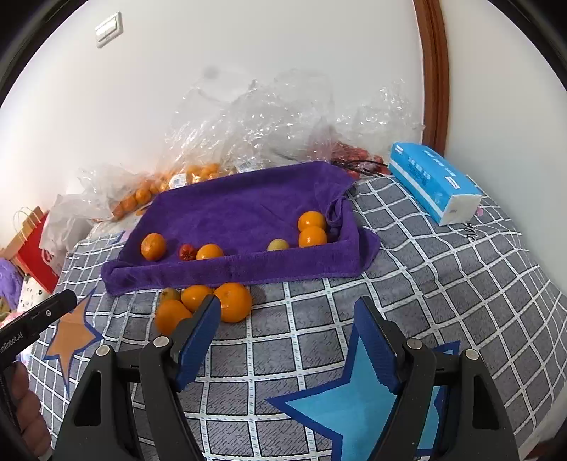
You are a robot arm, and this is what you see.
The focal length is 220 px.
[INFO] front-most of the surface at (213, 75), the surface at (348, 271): The surface at (348, 271)
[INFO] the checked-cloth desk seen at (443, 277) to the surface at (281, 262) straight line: 181 millimeters
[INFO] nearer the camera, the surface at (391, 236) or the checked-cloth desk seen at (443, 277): The checked-cloth desk seen at (443, 277)
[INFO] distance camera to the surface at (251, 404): 139 millimeters
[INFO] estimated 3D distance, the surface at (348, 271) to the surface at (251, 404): 159 millimeters
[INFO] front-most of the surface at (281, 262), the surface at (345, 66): The surface at (281, 262)
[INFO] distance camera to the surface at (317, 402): 136 millimeters
